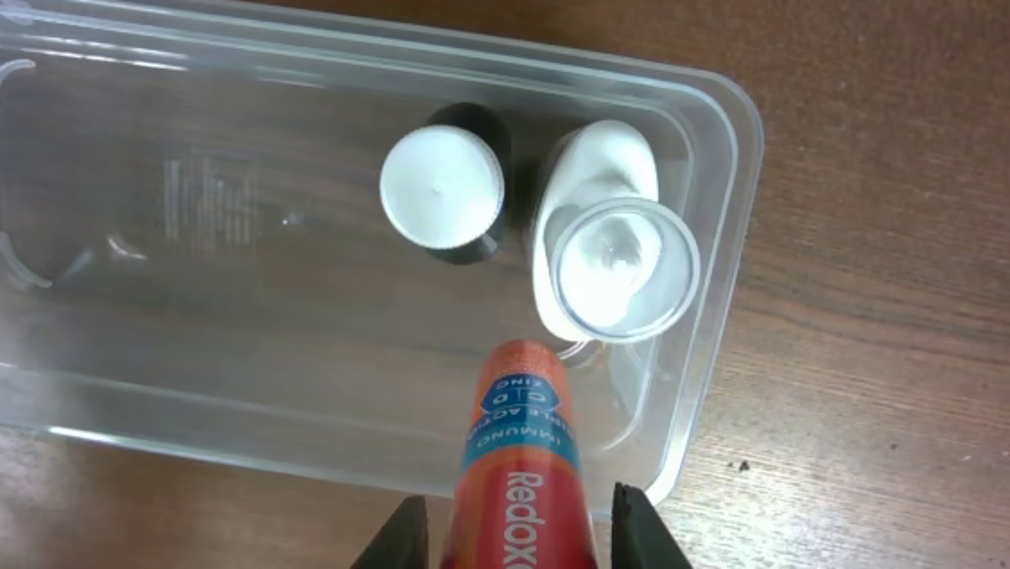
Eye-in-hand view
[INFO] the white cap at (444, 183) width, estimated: 1.2 in
